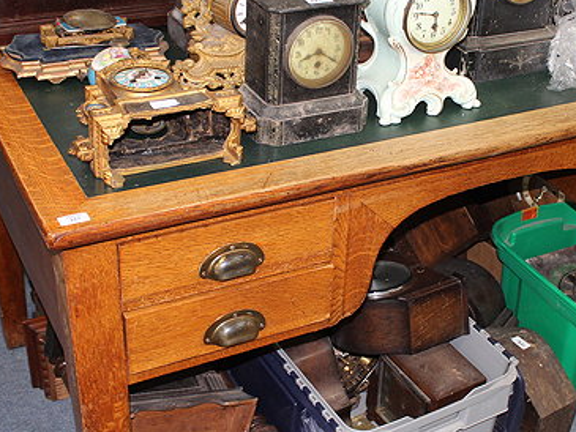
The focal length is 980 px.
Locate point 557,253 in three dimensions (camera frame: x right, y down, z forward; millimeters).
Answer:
(829, 115, 2959)

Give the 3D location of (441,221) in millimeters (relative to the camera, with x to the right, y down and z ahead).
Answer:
(447, 16, 2833)

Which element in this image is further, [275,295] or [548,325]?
[548,325]

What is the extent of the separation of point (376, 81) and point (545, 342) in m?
0.98

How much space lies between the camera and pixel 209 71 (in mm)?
2052

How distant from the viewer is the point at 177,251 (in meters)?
1.80

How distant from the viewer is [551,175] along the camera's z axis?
265 cm

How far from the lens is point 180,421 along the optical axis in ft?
7.44

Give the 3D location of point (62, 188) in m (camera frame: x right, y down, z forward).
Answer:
(-0.40, -0.05, 1.77)

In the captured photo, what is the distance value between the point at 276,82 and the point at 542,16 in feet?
2.39

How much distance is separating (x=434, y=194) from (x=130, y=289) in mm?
661

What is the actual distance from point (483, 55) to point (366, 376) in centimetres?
93

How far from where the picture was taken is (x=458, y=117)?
82.5 inches

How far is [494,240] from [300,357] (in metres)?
0.76

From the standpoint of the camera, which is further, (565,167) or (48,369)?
(48,369)

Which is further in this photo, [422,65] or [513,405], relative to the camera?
[513,405]

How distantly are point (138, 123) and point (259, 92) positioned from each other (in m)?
0.25

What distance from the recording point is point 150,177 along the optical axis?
1.81 metres

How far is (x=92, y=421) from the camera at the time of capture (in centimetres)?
191

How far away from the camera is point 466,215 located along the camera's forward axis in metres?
2.89

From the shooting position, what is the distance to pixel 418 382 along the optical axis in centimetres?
238
